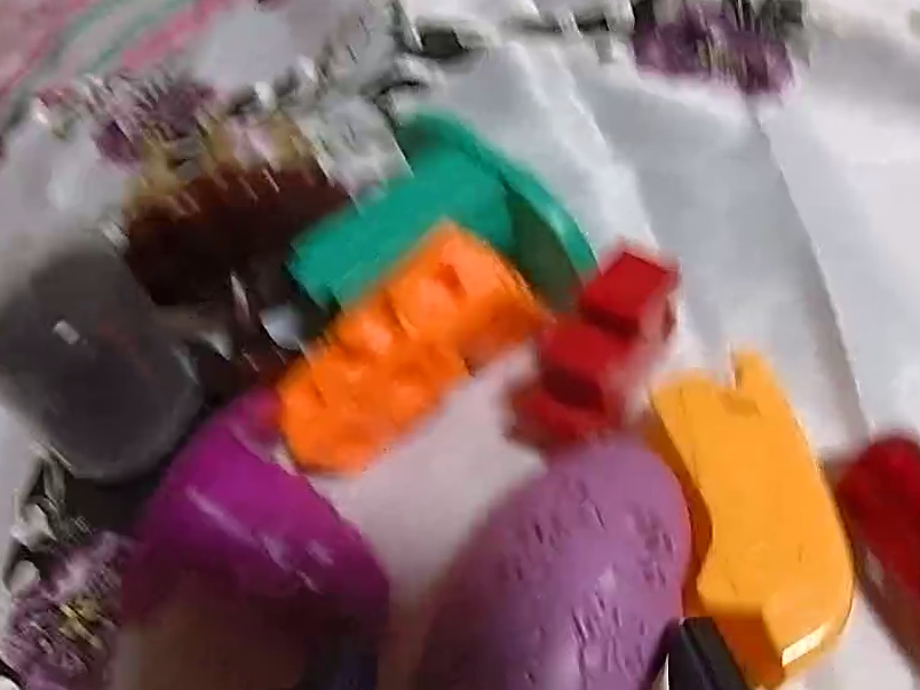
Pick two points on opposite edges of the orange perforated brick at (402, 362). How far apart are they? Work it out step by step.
Real size ~ 2.9 cm
Edges: (354, 304), (438, 406)
Apparent size = sqrt((438 - 354)**2 + (406 - 304)**2) = 132 px
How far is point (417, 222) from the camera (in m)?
0.156
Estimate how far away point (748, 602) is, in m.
0.116
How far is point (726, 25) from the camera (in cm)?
22.2
